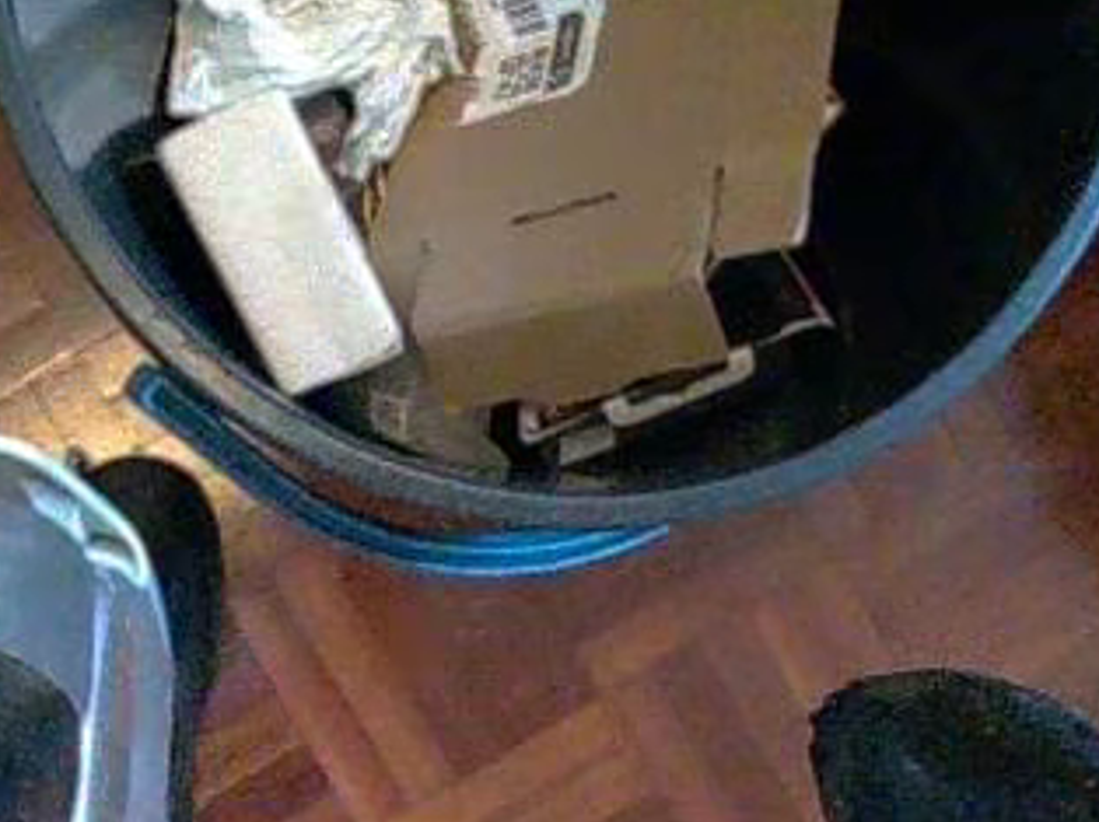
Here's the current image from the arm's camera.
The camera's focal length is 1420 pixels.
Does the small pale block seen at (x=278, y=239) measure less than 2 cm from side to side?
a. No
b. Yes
a.
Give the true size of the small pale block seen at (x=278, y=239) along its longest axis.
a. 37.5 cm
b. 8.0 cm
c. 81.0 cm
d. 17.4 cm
b.
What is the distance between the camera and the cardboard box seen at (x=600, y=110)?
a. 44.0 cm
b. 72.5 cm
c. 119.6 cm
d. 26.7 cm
a.
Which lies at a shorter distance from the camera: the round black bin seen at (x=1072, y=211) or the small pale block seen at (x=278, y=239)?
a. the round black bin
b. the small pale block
a.
